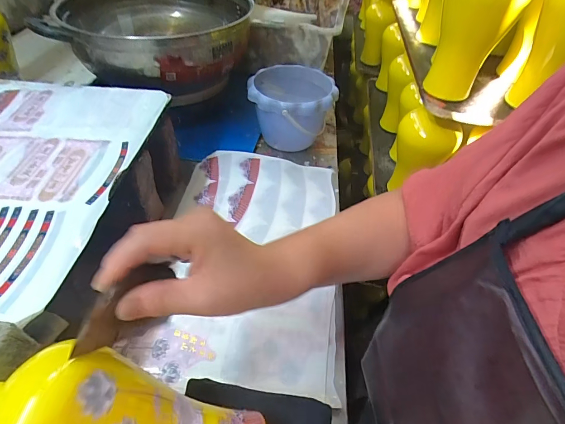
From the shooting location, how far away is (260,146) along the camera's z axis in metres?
0.683

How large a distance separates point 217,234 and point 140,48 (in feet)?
1.367

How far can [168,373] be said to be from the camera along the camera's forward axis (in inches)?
14.58

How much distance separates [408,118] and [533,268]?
0.463 metres

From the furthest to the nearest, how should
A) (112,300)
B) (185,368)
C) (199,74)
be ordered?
(199,74) → (185,368) → (112,300)

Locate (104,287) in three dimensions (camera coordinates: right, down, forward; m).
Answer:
(-0.113, 0.048, 0.219)

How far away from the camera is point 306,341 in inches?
16.03

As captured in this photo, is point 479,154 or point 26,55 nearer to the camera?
point 479,154

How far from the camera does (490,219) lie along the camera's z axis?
0.783 ft

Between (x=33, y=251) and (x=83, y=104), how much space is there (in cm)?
26.6

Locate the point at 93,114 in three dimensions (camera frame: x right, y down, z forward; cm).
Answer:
(-26.0, -13.4, 47.2)

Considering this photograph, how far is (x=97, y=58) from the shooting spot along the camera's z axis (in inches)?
21.17

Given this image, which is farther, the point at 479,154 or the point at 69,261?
the point at 69,261

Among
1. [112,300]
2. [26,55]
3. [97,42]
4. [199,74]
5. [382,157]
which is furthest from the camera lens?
[26,55]

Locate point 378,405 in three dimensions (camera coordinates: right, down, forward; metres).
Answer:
(0.077, 0.156, 0.278)

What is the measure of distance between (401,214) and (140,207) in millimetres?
345

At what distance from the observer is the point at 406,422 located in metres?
0.239

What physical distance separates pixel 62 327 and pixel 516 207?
44.9 cm

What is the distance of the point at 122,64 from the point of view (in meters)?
0.530

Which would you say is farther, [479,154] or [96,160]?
[96,160]

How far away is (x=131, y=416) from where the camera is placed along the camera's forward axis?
207mm

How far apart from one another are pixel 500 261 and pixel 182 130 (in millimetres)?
616

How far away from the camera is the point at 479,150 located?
0.254 m
